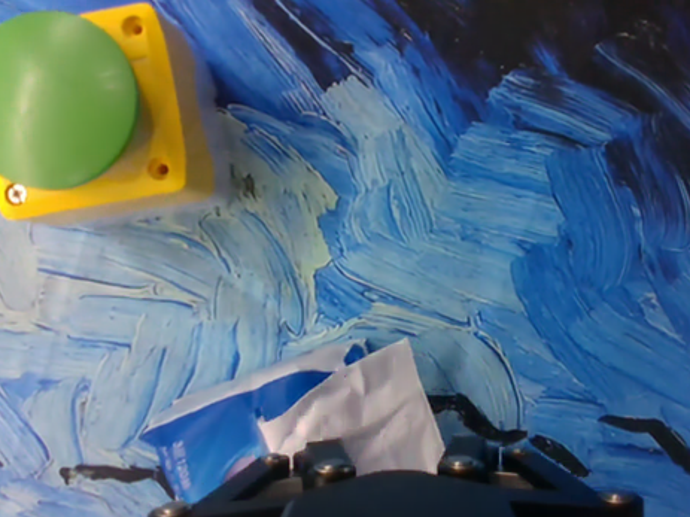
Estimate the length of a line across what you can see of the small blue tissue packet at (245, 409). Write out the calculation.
Actual size: about 8.1 cm
Opposite edges: (163, 468), (336, 346)
Apparent size = sqrt((336 - 163)^2 + (468 - 346)^2) = 212 px
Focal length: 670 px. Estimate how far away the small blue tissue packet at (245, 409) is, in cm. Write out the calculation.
Distance = focal length * actual size / apparent size = 670 * 8.1 / 212 = 25.6 cm
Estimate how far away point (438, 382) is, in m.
0.302
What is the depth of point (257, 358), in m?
0.303
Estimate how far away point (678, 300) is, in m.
0.301
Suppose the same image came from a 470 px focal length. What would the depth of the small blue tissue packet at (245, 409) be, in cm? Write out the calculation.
Distance = focal length * actual size / apparent size = 470 * 8.1 / 212 = 18.0 cm
